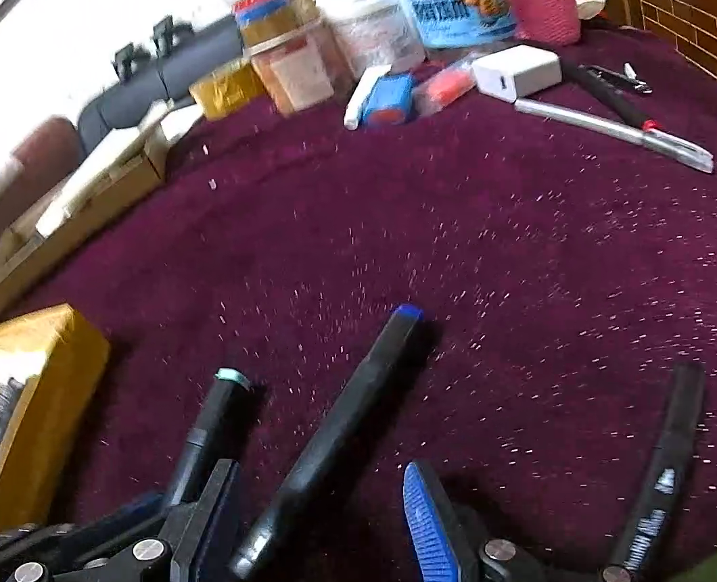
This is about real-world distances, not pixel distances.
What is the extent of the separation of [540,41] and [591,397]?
1.185ft

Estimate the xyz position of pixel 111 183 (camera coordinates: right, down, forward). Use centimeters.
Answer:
(-24.7, -12.2, 36.5)

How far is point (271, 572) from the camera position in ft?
0.387

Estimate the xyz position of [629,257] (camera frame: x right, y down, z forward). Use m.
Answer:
(0.122, -0.021, 0.159)

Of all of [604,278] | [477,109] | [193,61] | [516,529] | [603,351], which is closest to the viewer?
[516,529]

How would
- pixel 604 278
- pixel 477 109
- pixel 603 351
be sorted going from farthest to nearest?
pixel 477 109, pixel 604 278, pixel 603 351

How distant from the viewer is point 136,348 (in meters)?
0.228

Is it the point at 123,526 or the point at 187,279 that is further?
the point at 187,279

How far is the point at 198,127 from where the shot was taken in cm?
50.4

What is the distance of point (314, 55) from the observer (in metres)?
0.344

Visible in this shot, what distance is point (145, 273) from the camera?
286mm

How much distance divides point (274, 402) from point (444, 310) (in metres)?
0.081

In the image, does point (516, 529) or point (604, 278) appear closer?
point (516, 529)

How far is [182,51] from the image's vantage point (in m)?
1.236

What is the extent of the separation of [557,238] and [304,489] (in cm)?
15.4

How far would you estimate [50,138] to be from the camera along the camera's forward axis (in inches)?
52.86

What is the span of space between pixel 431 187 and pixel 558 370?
0.435 feet

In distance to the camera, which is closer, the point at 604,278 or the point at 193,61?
the point at 604,278

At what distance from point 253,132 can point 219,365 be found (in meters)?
0.286

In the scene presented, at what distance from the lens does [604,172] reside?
0.200 m

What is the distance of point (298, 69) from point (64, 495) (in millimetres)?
383

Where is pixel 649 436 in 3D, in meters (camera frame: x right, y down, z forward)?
(0.101, 0.043, 0.109)

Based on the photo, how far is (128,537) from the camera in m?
0.107
